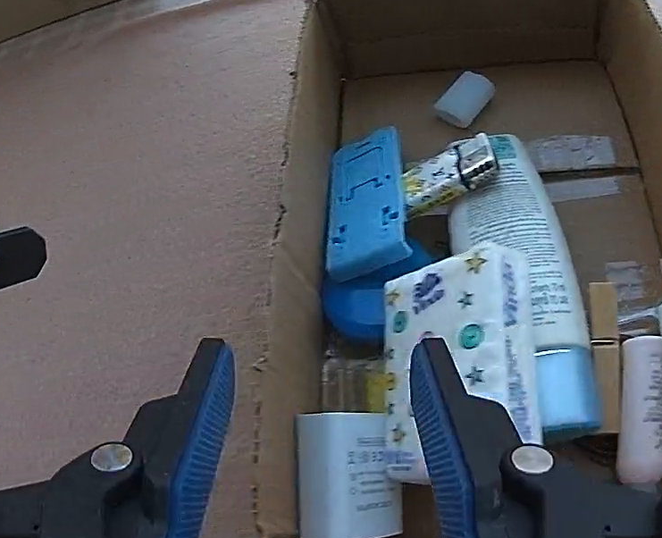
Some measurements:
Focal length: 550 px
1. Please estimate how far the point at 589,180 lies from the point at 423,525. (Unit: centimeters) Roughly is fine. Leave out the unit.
17
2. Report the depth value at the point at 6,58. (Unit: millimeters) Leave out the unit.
441
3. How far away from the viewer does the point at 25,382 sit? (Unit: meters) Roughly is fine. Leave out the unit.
0.27
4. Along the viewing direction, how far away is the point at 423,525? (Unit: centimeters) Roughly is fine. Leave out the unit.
20
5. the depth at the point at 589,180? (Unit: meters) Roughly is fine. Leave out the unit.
0.24
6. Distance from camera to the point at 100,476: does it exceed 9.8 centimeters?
no
